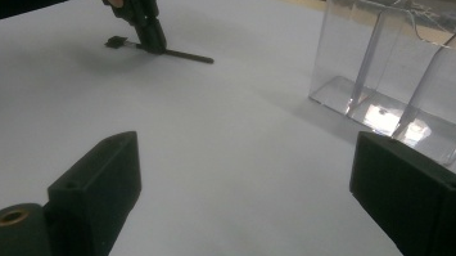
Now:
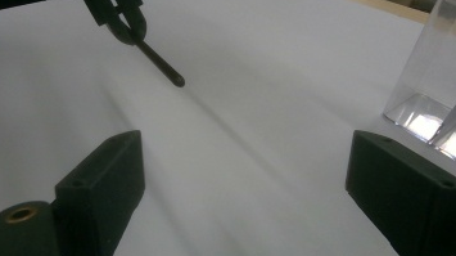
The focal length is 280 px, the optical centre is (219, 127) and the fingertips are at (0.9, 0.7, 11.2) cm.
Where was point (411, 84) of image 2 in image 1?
[326, 66]
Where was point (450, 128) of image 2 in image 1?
[360, 101]
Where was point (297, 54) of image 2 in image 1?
[239, 53]
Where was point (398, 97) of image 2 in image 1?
[319, 80]
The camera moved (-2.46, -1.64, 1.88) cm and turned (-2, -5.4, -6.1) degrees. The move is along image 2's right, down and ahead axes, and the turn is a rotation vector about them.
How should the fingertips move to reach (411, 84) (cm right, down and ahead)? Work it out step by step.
Match in image 1: (326, 66)
Lens distortion: small
Without the rotation = (326, 66) rotated by (2, 5.4, 6.1) degrees = (365, 67)
Parallax in x = 365 - 411 = -46 px
Pixels from centre = 365 - 219 = 146 px
Depth = (focal length · move right - pixels from centre · move ahead) / parallax = (280 · (-2.46) - 146 · 1.88) / (-46) = (-688.8 - 274.48) / (-46) = -963.28 / (-46) = 20.9 cm
Right of the camera ≈ 14.5 cm
Down from the camera ≈ -3.2 cm
From the fingertips = (right, down, depth) - fingertips = (14.5, -3.2, 20.9) - (0.9, 0.7, 11.2) = (13.6, -3.9, 9.7) cm
Between the fingers? no
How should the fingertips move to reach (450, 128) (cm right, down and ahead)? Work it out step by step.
Match in image 1: (360, 101)
Lens distortion: small
Without the rotation = (360, 101) rotated by (2, 5.4, 6.1) degrees = (398, 107)
Parallax in x = 398 - 450 = -52 px
Pixels from centre = 398 - 219 = 179 px
Depth = (focal length · move right - pixels from centre · move ahead) / parallax = (280 · (-2.46) - 179 · 1.88) / (-52) = (-688.8 - 336.52) / (-52) = -1025.32 / (-52) = 19.7 cm
Right of the camera ≈ 16.4 cm
Down from the camera ≈ 0.1 cm
From the fingertips = (right, down, depth) - fingertips = (16.4, 0.1, 19.7) - (0.9, 0.7, 11.2) = (15.5, -0.6, 8.5) cm
Between the fingers? no
